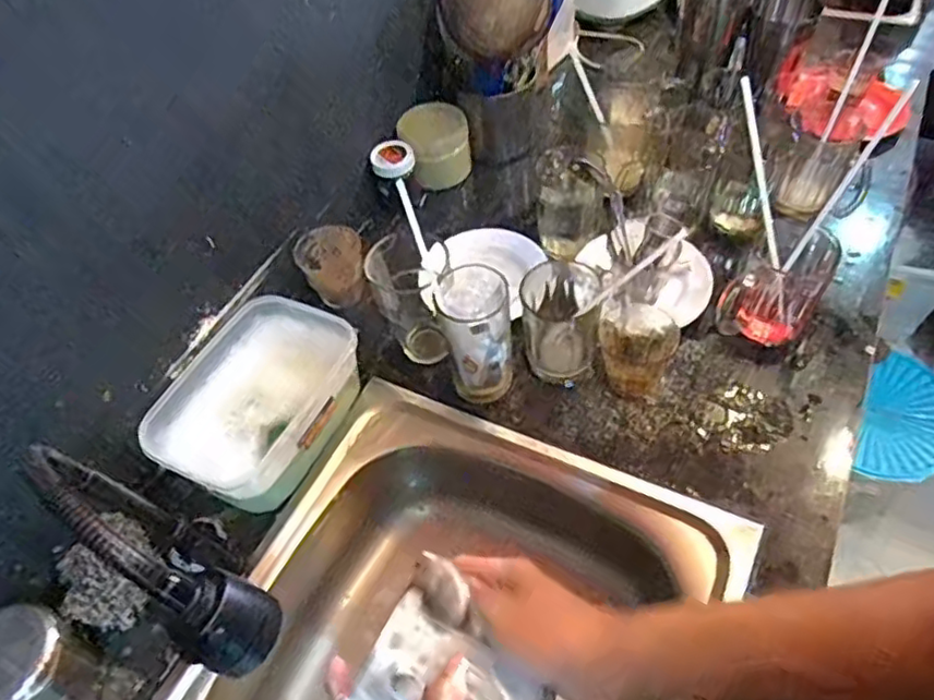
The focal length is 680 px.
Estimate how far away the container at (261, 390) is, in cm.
65.9
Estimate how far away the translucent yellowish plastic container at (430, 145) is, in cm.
86.9
